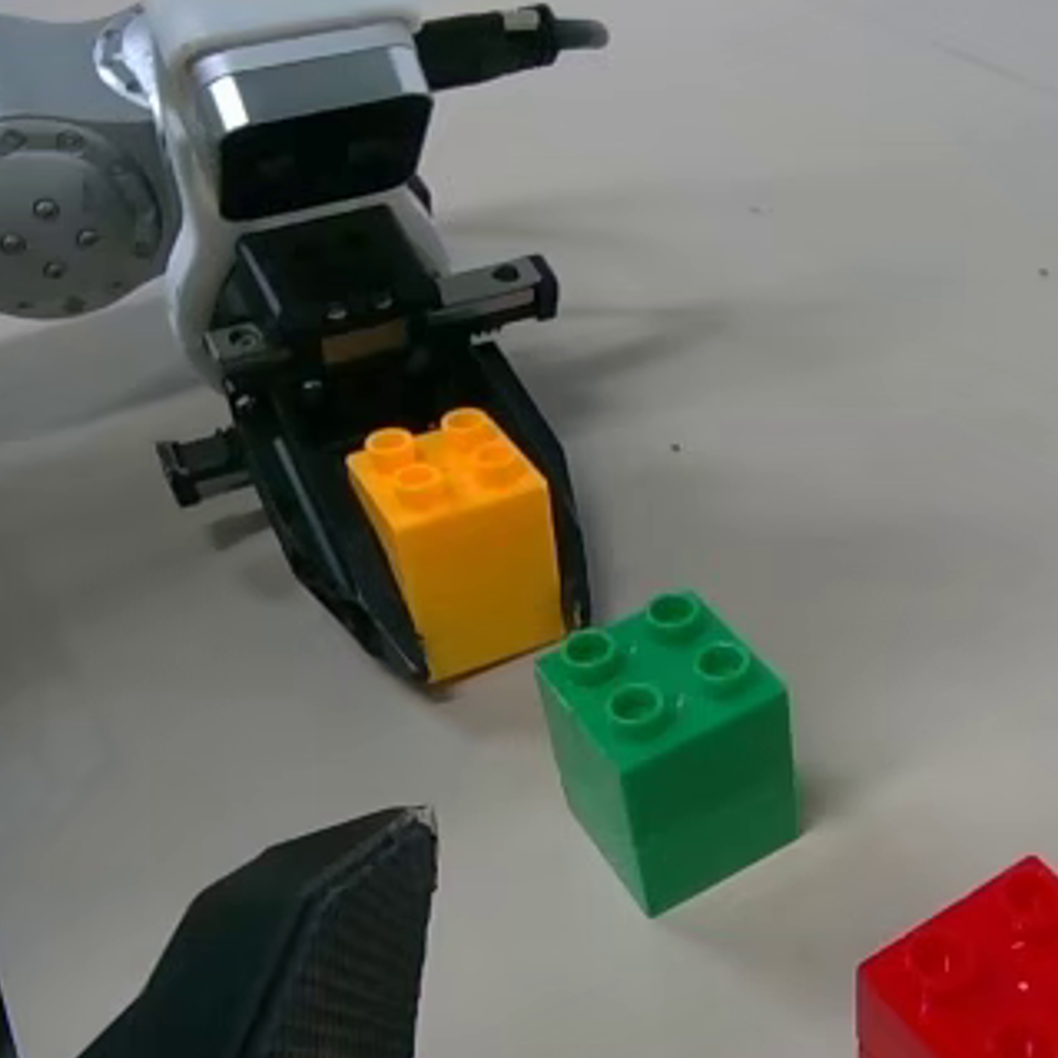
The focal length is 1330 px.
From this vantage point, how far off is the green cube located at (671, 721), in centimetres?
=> 20.2 centimetres.
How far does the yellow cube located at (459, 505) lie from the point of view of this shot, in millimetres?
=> 243 millimetres.
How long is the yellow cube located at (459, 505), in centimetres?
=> 4.6 centimetres.
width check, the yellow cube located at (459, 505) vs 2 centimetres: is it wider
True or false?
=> True.
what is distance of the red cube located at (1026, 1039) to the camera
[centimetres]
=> 15.8 centimetres.
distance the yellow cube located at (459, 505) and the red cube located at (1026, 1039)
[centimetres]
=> 14.2 centimetres.
